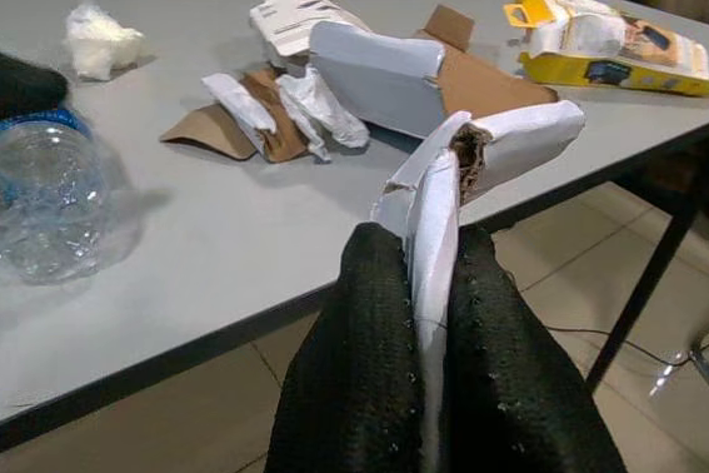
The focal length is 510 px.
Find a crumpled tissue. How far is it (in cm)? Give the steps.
Pixel: (99, 39)
Edge pixels: (79, 77), (115, 20)
Size in the image = sqrt((115 - 79)^2 + (77 - 20)^2) = 67 px
Actual size: about 5.3 cm
Depth = focal length * actual size / size in the image = 510 * 5.3 / 67 = 40.3 cm
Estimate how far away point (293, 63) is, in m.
0.36
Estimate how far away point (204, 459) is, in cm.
83.7
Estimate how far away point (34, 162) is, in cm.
23.6
